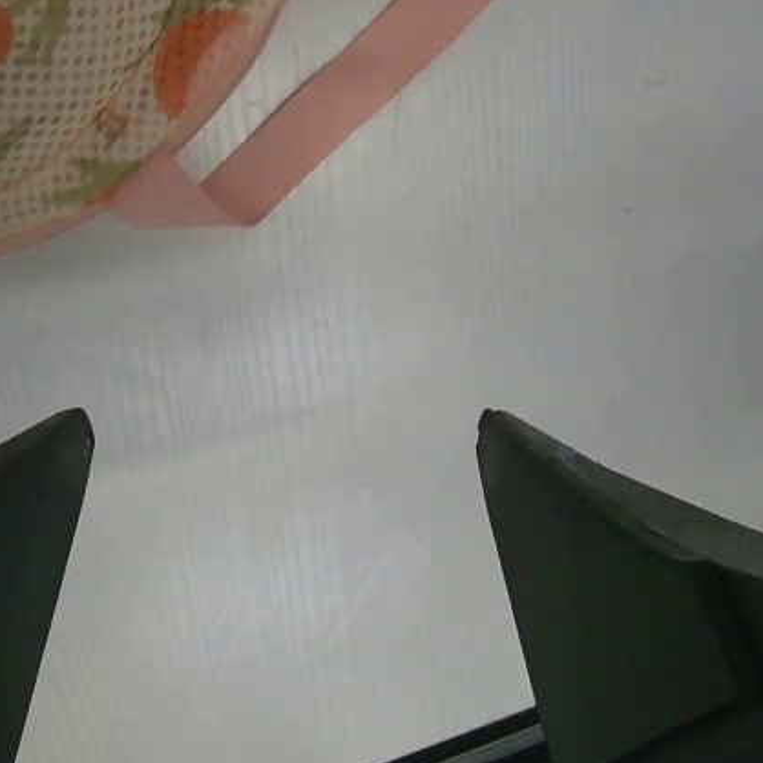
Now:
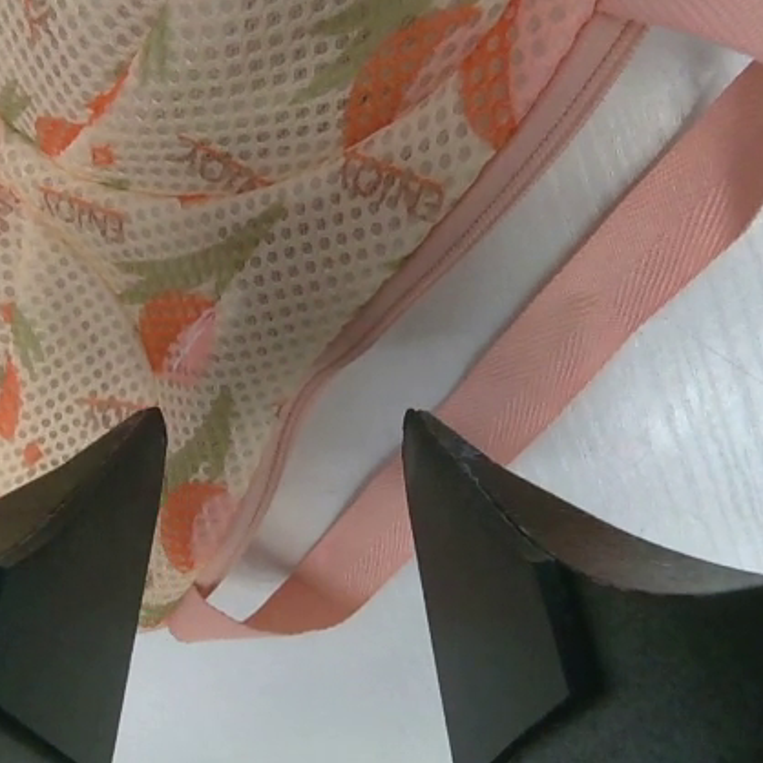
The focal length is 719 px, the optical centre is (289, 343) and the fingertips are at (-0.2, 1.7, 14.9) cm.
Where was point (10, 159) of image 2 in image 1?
out of view
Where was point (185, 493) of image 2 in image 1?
[198, 22]
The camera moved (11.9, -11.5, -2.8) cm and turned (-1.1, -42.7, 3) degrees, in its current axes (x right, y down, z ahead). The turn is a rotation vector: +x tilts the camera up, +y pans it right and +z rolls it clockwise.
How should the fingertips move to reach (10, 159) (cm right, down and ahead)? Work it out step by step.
Match in image 1: out of view, so can't triangulate
Estimated depth: about 14.7 cm
Right of the camera = (x - centre x) * depth / focal length = (10 - 289) * 14.7 / 719 = -5.7 cm
Down from the camera = (y - centre y) * depth / focal length = (159 - 343) * 14.7 / 719 = -3.8 cm
From the fingertips = (right, down, depth) - fingertips = (-5.7, -3.8, 14.7) - (-0.2, 1.7, 14.9) = (-5.5, -5.5, -0.2) cm
Is that point where the fingertips would close? no
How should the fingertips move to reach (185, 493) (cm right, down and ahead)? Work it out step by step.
Match in image 1: (198, 22)
Lens distortion: small
With the camera's turn undone = (198, 22) rotated by (1.1, 42.7, -3) degrees = (779, -74)
Disparity in x = 779 - 185 = 594 px
Pixels from centre = 779 - 289 = 490 px
Depth = (focal length * move right - pixels from centre * move ahead) / disparity = (719 * 11.9 - 490 * (-2.8)) / 594 = (8556.1 - (-1372)) / 594 = 9928.1 / 594 = 16.7 cm
Right of the camera = (x - centre x) * depth / focal length = (185 - 289) * 16.7 / 719 = -2.4 cm
Down from the camera = (y - centre y) * depth / focal length = (493 - 343) * 16.7 / 719 = 3.5 cm
From the fingertips = (right, down, depth) - fingertips = (-2.4, 3.5, 16.7) - (-0.2, 1.7, 14.9) = (-2.2, 1.8, 1.8) cm
Is that point where the fingertips would close? no
